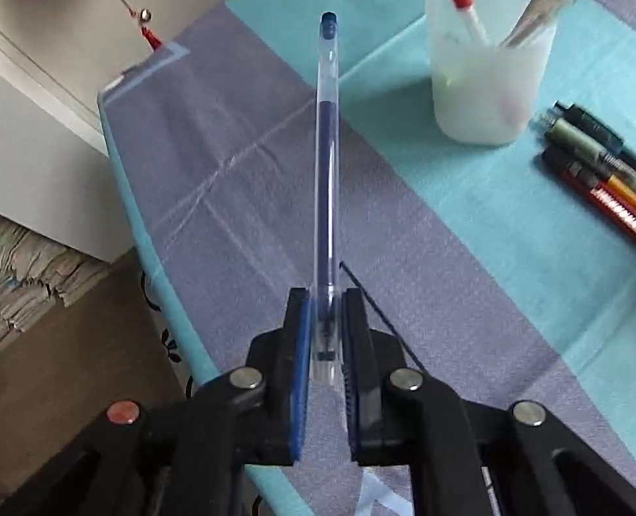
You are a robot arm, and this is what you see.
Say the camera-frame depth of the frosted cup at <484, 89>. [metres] Roughly 0.180 metres.
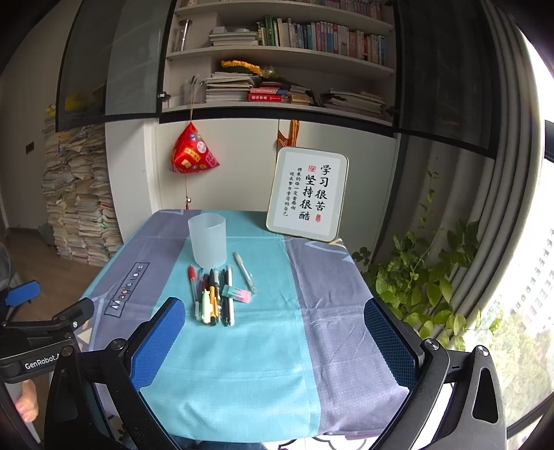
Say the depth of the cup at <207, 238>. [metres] Roughly 0.392 metres.
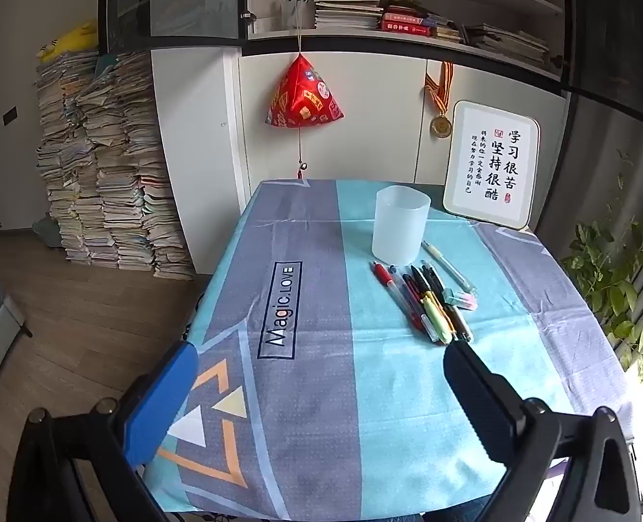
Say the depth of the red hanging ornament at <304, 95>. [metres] Roughly 0.607 metres.
